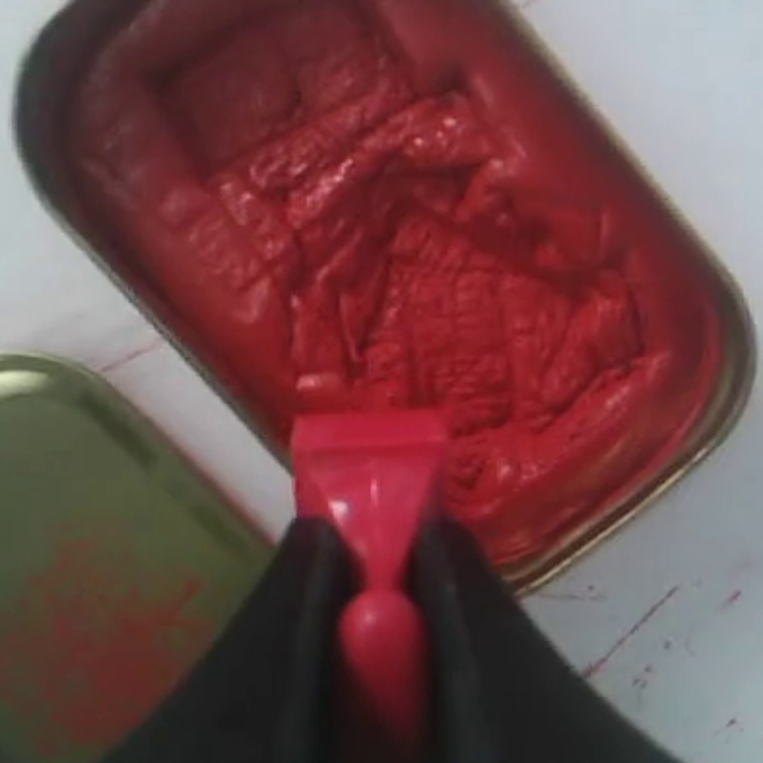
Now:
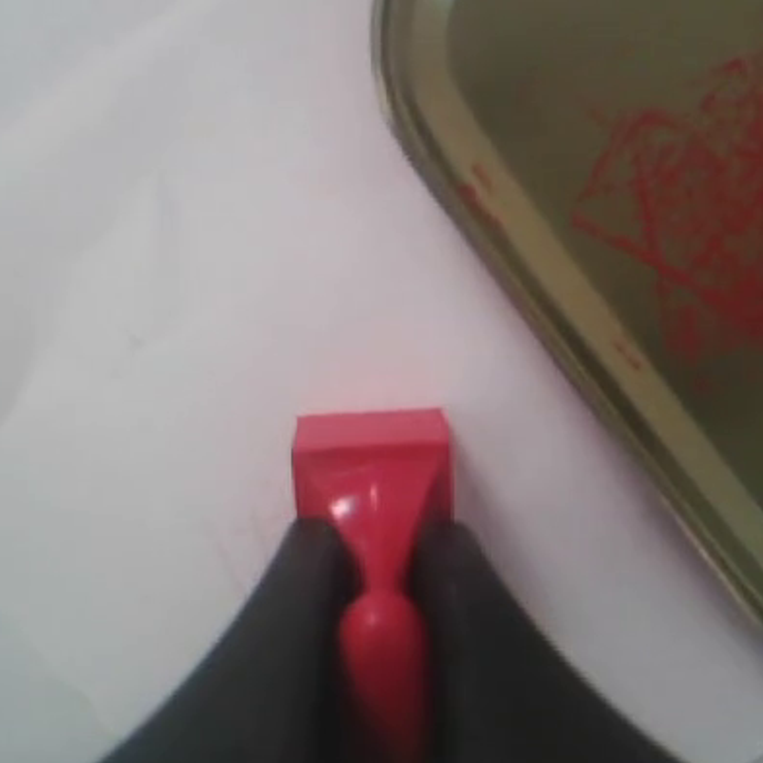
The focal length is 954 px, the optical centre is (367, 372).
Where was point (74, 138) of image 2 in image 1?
out of view
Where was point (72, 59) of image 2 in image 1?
out of view
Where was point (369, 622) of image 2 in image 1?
moved
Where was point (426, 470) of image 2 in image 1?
moved
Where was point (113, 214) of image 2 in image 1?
out of view
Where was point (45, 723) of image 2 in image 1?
out of view
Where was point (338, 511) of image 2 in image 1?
moved
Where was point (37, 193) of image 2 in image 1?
out of view
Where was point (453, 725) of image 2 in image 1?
on the gripper
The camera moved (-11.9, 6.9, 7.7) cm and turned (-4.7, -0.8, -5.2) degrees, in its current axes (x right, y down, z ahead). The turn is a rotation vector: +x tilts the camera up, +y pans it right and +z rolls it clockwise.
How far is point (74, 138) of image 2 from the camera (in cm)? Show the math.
In image 1: out of view, so can't triangulate
Estimated depth ≈ 12.6 cm
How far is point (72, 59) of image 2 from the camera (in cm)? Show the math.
In image 1: out of view, so can't triangulate
Estimated depth ≈ 12.4 cm
